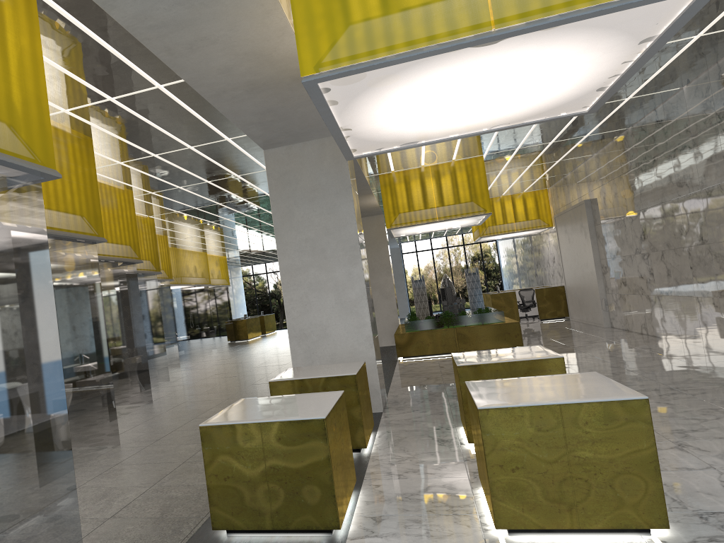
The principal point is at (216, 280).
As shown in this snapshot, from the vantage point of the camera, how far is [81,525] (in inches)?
275

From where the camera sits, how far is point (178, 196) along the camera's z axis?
18.5 meters

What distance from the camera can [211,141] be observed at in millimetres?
12988

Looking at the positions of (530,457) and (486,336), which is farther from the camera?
(486,336)

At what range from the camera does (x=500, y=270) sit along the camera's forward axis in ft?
152

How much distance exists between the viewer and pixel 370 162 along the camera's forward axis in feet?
55.9

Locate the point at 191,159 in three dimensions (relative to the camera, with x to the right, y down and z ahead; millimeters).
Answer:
(-543, -2866, 14260)

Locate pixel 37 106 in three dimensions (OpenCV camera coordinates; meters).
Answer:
(-1.81, -1.78, 6.16)

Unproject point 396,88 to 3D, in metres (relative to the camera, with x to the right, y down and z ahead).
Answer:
(1.72, -1.82, 5.70)

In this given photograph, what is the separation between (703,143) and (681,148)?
114 centimetres

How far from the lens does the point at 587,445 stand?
500cm

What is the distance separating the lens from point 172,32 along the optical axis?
6.63 metres

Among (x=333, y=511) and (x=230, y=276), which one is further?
(x=230, y=276)

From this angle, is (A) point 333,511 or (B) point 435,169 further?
(B) point 435,169

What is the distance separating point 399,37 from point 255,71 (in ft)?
10.9

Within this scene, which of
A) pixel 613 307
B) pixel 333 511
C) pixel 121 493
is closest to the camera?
pixel 333 511

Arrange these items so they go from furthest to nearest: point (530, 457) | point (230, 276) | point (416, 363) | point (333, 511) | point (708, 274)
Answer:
point (230, 276), point (416, 363), point (708, 274), point (333, 511), point (530, 457)

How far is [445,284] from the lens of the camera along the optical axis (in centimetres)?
2261

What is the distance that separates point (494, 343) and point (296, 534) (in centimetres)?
1456

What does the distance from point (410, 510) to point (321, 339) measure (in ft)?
18.7

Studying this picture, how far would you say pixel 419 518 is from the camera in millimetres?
5937

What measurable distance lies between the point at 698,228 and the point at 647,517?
12.0 meters

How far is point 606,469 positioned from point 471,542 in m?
1.27
